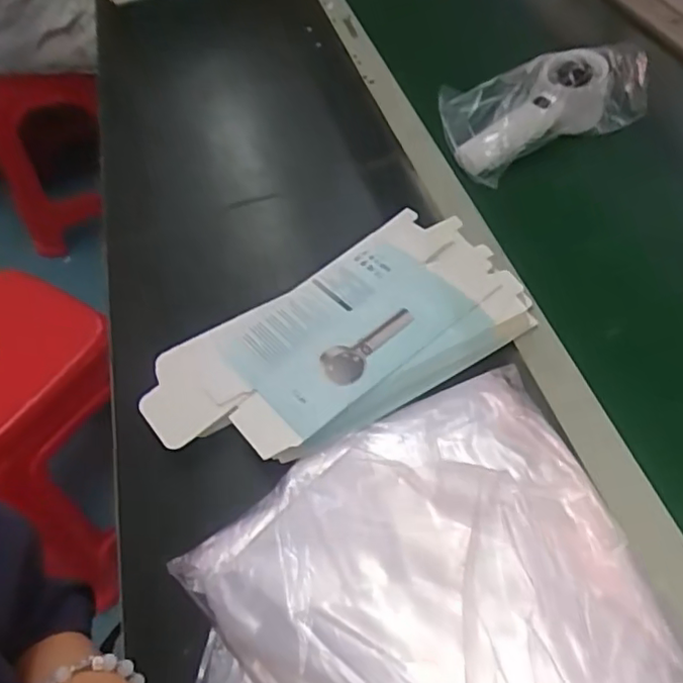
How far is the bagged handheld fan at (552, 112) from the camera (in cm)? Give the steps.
Opposite edges: (445, 140), (647, 75)
Real span ≈ 20.2 cm
Span in pixels = √((647 − 445)² + (140 − 75)²) = 212 px
Focal length ≈ 630 px
Depth = focal length × real span / span in pixels = 630 × 20.2 / 212 = 60.0 cm
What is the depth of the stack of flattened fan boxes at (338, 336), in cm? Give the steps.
Opposite edges: (165, 446), (492, 253)
Real span ≈ 28.7 cm
Span in pixels = √((492 − 165)² + (446 − 253)²) = 380 px
Depth = focal length × real span / span in pixels = 630 × 28.7 / 380 = 47.6 cm
